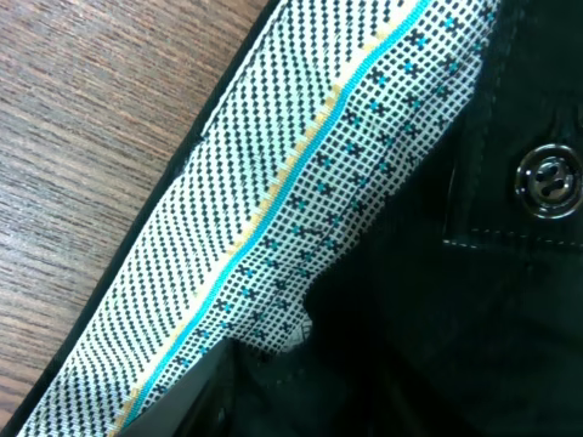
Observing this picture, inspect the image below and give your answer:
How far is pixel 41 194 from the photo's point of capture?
0.272 feet

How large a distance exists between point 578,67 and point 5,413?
0.153m

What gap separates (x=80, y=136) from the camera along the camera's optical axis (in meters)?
0.080

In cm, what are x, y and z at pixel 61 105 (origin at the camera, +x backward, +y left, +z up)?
(-7.8, 4.4, 2.2)

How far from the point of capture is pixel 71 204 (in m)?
0.084

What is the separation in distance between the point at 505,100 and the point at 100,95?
0.266 feet

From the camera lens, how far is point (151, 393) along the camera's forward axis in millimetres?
99

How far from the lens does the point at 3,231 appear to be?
8.5 centimetres

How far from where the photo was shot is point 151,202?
0.281ft

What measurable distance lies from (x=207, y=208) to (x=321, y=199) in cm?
2.4

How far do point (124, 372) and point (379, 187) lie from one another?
7.5cm

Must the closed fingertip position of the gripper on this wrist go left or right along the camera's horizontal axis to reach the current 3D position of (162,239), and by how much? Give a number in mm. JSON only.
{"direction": "left", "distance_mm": 31}

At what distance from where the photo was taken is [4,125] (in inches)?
3.07

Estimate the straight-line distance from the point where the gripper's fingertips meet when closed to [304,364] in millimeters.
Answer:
1

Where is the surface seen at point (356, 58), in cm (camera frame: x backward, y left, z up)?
(-7.5, -1.2, 3.0)

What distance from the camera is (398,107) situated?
78 mm

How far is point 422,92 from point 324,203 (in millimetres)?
29

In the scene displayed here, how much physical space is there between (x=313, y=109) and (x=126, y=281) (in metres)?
0.056

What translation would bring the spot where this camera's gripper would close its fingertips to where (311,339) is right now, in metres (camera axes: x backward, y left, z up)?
(-0.001, -0.002, 0.005)

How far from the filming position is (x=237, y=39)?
3.00 inches

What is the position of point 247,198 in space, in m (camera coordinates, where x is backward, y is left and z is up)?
(-0.083, 0.009, 0.004)
